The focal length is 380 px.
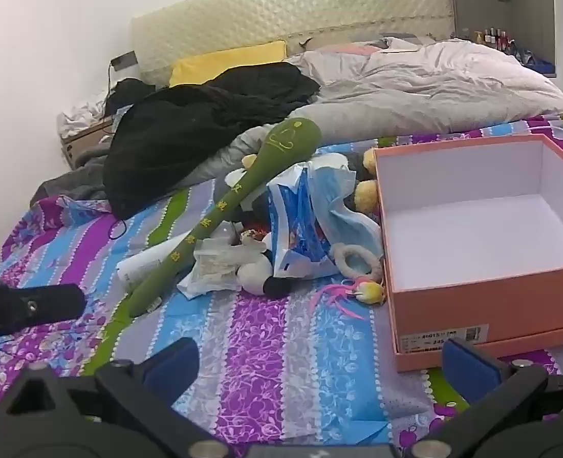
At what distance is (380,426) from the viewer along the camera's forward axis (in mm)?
331

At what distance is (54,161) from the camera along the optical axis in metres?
1.811

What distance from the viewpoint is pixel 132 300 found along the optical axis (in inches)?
22.76

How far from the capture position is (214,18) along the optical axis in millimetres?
1852

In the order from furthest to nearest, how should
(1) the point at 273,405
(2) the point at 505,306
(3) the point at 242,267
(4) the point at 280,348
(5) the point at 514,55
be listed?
1. (5) the point at 514,55
2. (3) the point at 242,267
3. (4) the point at 280,348
4. (1) the point at 273,405
5. (2) the point at 505,306

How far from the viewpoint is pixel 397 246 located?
56.0cm

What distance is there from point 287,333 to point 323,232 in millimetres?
153

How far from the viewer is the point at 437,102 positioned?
83.4 cm

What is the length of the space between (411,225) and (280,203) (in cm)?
22.1

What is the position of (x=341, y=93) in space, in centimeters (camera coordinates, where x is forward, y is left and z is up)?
(104.4, -16.5, 39.3)

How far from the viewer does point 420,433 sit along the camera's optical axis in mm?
310

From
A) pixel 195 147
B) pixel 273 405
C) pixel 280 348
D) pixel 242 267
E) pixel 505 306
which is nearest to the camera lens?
pixel 505 306

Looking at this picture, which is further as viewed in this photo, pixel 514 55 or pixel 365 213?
pixel 514 55

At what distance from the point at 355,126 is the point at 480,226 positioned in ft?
1.283

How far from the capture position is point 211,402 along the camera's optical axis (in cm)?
40.4

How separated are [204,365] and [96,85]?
2237mm

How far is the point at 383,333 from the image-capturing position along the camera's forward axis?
0.427m

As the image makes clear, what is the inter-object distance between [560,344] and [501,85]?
913 mm

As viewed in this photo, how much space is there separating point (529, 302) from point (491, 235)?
0.801ft

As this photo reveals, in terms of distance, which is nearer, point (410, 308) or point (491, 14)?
point (410, 308)

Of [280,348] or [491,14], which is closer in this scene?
[280,348]

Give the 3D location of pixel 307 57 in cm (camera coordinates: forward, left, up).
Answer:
(120.9, -7.7, 58.7)

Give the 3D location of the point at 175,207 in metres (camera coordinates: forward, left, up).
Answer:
(0.832, 0.238, 0.050)
